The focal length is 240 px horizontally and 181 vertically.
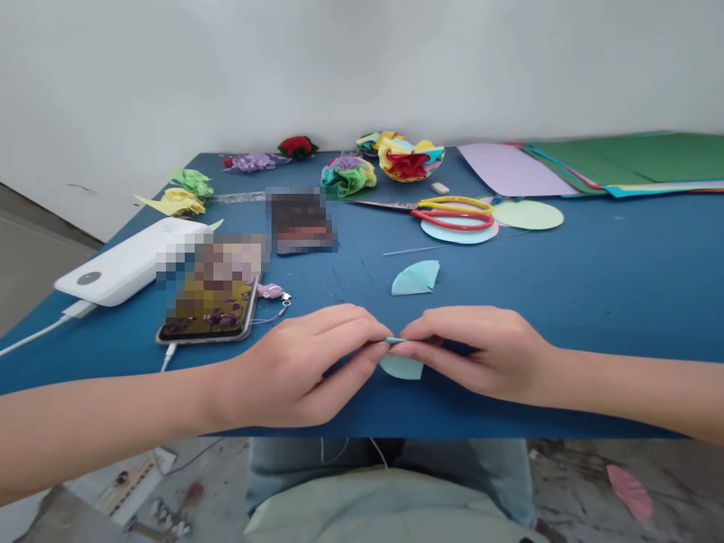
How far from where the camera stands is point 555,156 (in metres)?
0.433

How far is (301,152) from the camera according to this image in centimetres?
45.6

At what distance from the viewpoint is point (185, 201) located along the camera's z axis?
0.319m

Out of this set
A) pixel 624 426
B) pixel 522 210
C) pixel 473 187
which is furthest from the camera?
pixel 473 187

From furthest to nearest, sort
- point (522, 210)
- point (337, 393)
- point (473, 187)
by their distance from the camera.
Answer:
point (473, 187) → point (522, 210) → point (337, 393)

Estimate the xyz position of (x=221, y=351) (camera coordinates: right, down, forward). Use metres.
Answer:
(-0.121, 0.091, 0.201)

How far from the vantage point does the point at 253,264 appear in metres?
0.265

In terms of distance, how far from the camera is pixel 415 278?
24.3cm

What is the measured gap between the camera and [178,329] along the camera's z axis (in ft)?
0.676

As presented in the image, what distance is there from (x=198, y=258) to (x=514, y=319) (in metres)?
0.316

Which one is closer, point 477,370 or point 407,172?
point 477,370

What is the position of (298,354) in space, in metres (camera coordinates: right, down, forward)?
(-0.033, 0.057, 0.123)

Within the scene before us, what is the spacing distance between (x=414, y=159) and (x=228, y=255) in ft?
0.996

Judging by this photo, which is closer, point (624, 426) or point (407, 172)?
point (624, 426)

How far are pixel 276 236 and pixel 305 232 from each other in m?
0.038

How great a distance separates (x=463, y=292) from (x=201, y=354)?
253 mm

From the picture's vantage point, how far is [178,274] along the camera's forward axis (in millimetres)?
258

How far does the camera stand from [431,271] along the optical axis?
0.812 feet

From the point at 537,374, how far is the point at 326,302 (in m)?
0.170

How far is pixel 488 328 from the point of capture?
13.7 cm

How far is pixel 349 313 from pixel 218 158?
1.879 feet

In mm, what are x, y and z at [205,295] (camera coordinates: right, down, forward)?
(-153, 32, 228)
